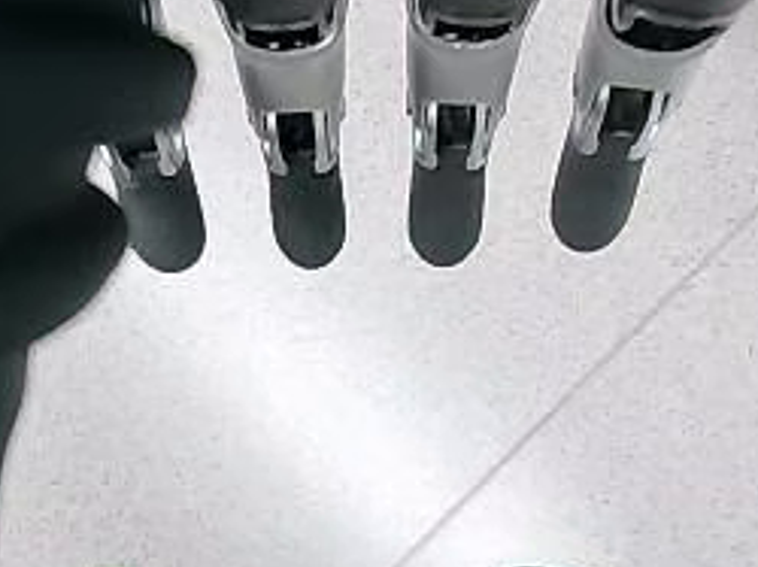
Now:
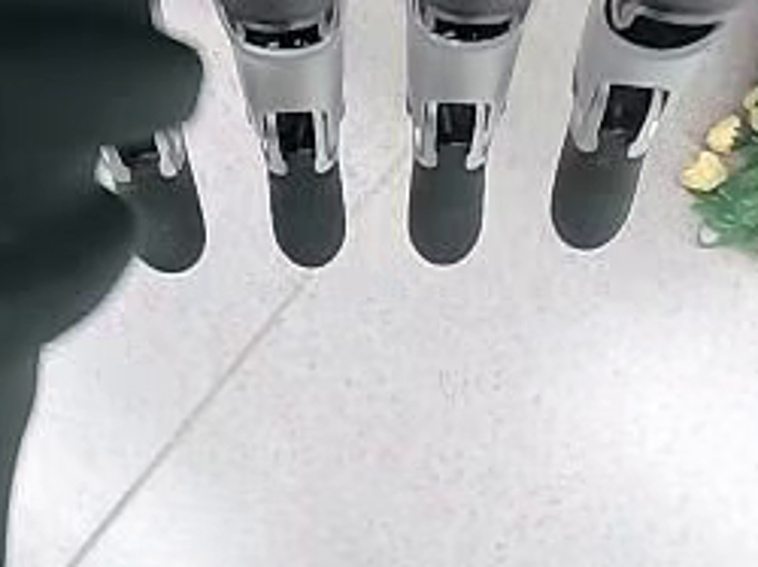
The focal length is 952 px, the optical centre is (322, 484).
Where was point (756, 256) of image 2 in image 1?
out of view
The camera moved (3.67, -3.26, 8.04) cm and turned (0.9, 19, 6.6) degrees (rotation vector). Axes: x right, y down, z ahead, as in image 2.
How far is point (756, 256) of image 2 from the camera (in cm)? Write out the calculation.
Match in image 1: out of view, so can't triangulate
Depth by eye ≈ 66.3 cm
